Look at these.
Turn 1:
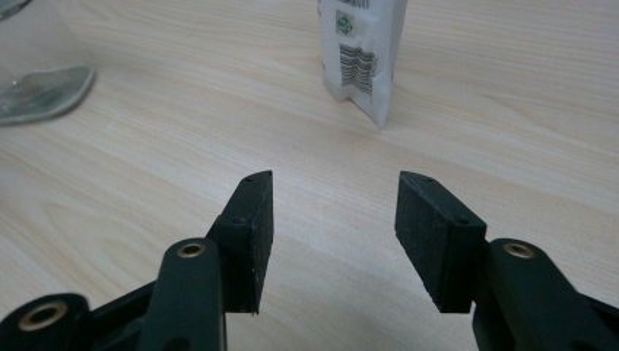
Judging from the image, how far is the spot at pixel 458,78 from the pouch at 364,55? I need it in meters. around 0.095m
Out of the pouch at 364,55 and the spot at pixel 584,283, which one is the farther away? the pouch at 364,55
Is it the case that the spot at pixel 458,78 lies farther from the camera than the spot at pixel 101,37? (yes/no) no
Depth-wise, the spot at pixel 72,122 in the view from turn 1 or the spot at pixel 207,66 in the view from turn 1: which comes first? the spot at pixel 72,122 in the view from turn 1
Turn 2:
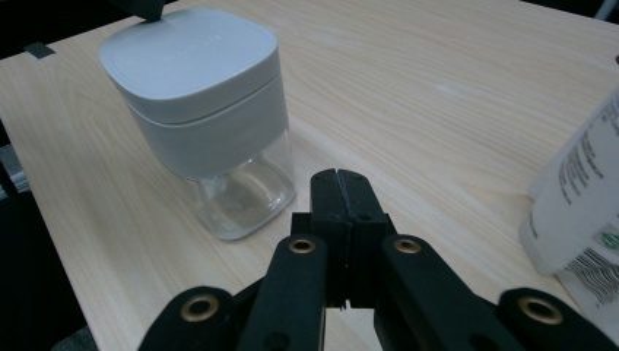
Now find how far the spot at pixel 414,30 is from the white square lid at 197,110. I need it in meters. around 0.354m
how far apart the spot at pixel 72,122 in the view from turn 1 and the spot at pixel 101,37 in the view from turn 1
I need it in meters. around 0.125m
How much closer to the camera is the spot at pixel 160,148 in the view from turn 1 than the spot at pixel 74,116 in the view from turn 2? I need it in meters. 0.111m
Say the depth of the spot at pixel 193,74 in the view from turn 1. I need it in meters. around 0.247m
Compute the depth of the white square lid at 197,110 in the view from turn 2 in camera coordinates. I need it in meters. around 0.133m
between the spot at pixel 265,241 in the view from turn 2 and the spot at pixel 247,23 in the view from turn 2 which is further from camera the spot at pixel 265,241 in the view from turn 2
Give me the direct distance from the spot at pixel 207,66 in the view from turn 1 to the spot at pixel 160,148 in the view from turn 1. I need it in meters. around 0.090m
